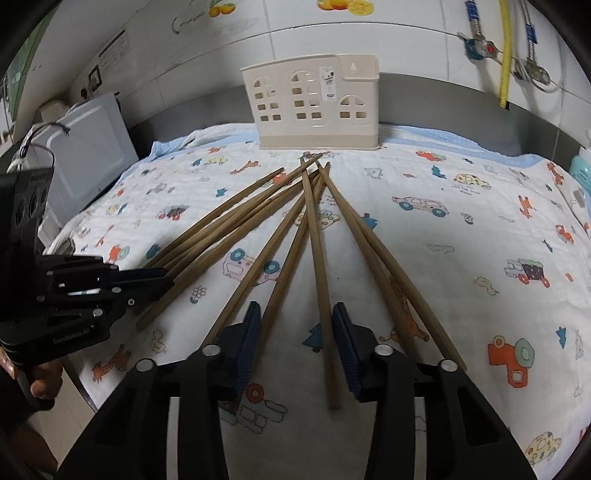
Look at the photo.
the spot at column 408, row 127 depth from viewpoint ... 0.328 m
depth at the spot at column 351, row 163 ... 0.263 m
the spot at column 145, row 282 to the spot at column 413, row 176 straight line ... 0.283 m
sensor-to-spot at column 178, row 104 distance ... 0.427 m
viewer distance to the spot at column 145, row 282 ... 0.139 m
